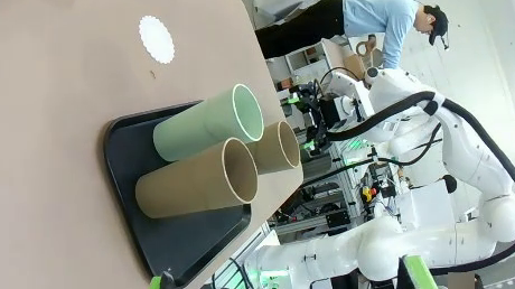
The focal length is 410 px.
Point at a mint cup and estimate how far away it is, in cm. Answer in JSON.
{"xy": [231, 115], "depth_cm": 55.5}
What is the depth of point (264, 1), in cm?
402.1
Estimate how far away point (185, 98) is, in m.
0.74
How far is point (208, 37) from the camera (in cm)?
89.9
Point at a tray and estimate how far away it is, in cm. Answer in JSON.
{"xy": [178, 245], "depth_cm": 61.2}
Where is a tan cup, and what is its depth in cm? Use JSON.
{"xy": [216, 178], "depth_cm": 48.7}
